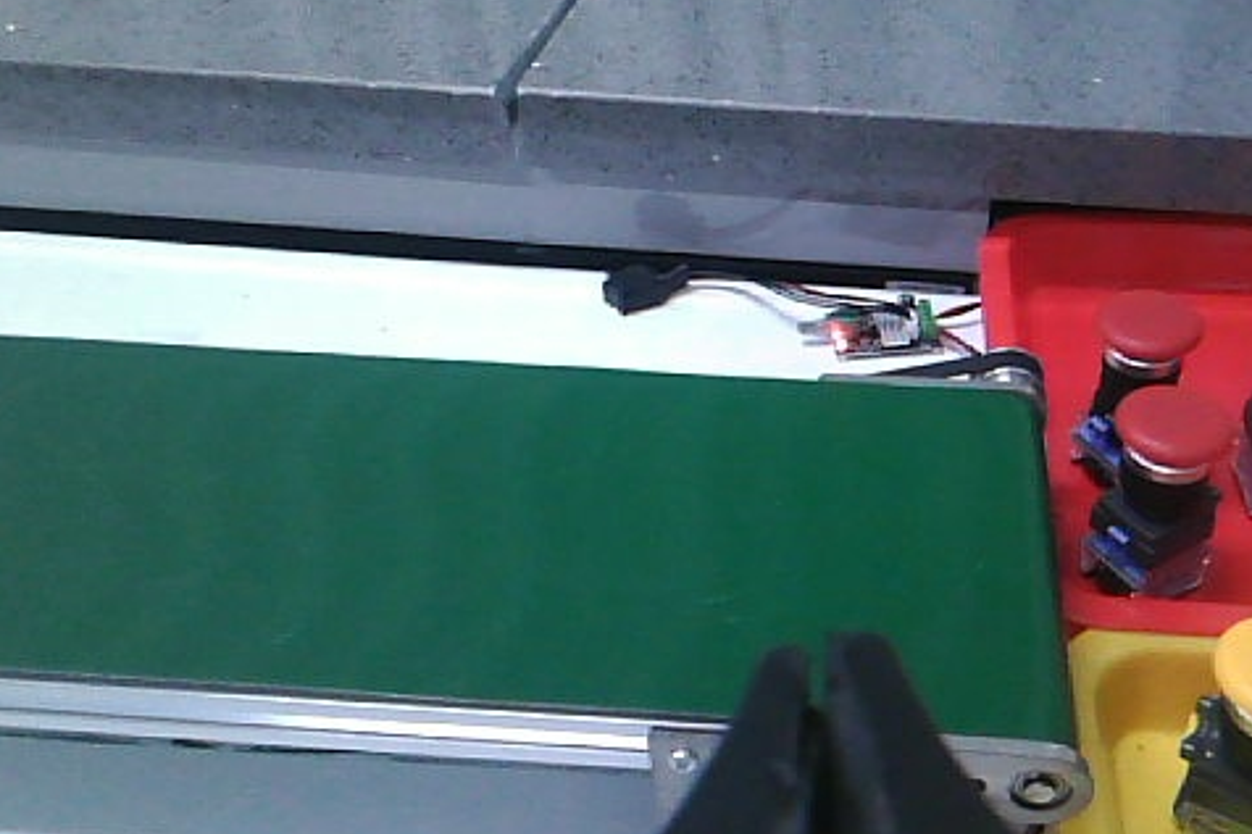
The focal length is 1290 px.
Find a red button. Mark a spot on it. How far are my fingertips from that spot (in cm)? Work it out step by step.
Where the fingertips would meet: pixel (843, 746), depth ~ 11.7 cm
Red button: pixel (1153, 327), depth ~ 46.3 cm
Forward = object depth - fingertip depth = 46.3 - 11.7 = 34.6 cm
Right of the fingertips ~ 12.0 cm
Down from the fingertips ~ -5.5 cm
Distance = sqrt(forward**2 + right**2 + down**2) = sqrt(34.6**2 + 12.0**2 + (-5.5)**2) = 37.0 cm
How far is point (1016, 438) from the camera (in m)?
0.429
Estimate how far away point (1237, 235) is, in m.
0.589
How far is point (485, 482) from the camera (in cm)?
40.7
